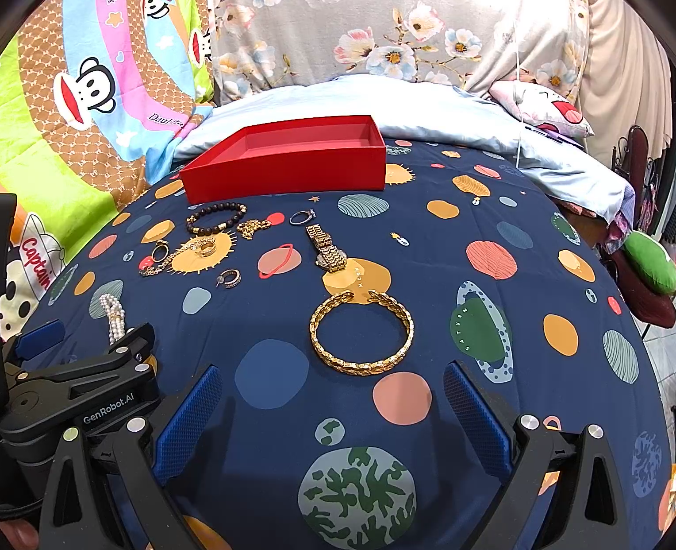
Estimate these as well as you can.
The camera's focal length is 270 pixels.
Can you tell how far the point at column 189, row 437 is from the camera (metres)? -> About 0.072m from the camera.
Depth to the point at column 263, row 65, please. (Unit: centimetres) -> That's 95.0cm.
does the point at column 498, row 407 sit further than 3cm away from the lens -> yes
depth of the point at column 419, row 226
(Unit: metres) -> I'd estimate 0.236m.
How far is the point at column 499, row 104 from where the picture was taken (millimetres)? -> It's roughly 876mm from the lens.
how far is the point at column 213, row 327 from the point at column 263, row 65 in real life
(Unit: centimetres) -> I get 129.5cm.
